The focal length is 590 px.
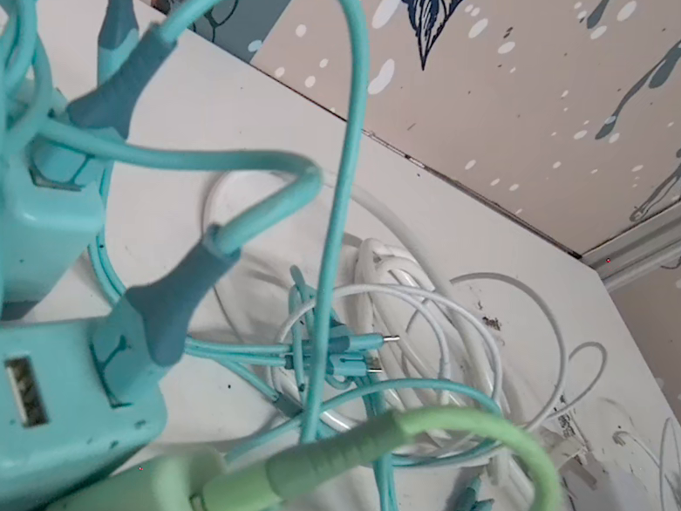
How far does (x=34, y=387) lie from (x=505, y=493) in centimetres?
33.1

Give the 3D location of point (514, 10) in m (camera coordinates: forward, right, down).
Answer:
(0.539, 0.119, -0.170)

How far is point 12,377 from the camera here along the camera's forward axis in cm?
9.5

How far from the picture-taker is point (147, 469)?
0.351 ft

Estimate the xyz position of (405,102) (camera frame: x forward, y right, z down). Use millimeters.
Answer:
(567, 45, -119)

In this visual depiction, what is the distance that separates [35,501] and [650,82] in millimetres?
662

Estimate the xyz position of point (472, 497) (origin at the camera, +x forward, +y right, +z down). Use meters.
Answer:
(0.327, 0.063, 0.117)

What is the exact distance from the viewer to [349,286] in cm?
33.7

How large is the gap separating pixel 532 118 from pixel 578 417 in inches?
10.27

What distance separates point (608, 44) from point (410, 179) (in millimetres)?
200

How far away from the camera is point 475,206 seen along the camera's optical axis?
0.616 m

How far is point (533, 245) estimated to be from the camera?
2.237ft

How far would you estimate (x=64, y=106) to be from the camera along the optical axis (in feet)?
0.408

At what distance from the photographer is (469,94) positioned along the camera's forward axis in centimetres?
59.1

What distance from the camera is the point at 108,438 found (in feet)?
0.339

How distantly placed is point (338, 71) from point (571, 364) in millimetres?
300

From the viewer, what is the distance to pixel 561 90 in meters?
0.628
